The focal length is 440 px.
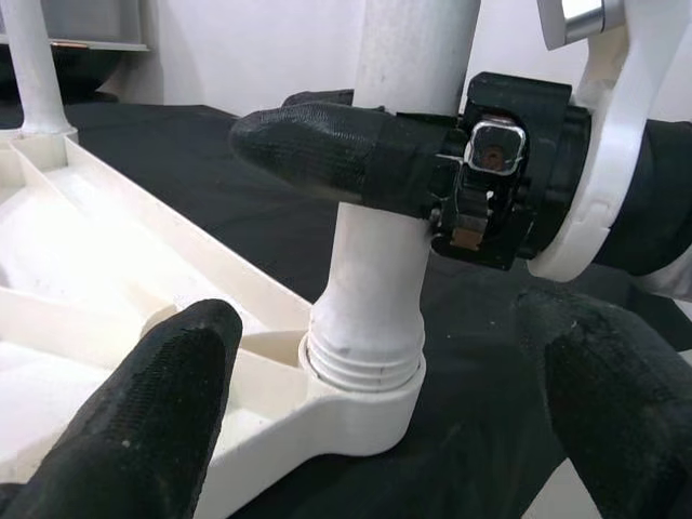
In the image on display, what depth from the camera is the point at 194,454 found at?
0.072 m

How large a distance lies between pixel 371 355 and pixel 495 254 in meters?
0.081

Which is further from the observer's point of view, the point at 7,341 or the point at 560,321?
the point at 7,341

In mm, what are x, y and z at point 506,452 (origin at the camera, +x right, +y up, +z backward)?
(92, -114, -259)

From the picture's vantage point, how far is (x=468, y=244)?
137 mm

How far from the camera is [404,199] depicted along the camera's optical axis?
13.5 cm

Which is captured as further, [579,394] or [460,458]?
[460,458]

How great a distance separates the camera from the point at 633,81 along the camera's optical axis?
4.52 inches

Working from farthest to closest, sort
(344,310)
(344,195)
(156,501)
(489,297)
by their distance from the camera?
(489,297), (344,310), (344,195), (156,501)

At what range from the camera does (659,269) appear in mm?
141

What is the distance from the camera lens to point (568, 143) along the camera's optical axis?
12.2 centimetres

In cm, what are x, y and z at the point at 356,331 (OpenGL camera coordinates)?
(0.2, -3.1, -19.4)

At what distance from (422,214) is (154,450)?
0.100m

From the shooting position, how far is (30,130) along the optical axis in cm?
48.2

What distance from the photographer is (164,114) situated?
0.861 meters

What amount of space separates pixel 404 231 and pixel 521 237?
0.142 ft

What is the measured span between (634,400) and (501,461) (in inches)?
8.52

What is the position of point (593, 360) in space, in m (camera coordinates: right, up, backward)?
(0.041, -0.017, -0.074)

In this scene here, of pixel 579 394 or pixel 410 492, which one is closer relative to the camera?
pixel 579 394

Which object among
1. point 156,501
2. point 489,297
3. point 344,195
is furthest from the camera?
point 489,297

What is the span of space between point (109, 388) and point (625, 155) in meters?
0.131

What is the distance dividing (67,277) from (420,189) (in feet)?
0.913

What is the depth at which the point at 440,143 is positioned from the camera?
128 millimetres
